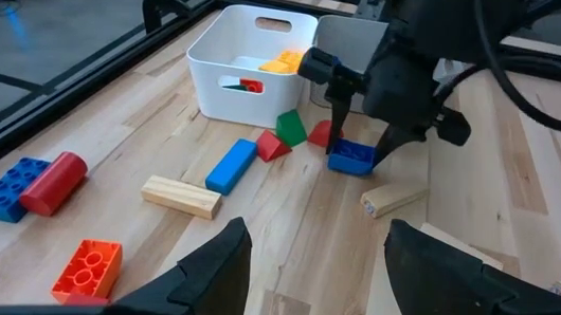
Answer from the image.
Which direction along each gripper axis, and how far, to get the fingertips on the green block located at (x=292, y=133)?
0.2 cm left, 3.6 cm down and 31.6 cm forward

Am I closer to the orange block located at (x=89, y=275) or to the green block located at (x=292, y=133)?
the orange block

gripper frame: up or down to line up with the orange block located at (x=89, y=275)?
down

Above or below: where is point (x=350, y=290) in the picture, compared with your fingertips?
below

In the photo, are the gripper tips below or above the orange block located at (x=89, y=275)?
above

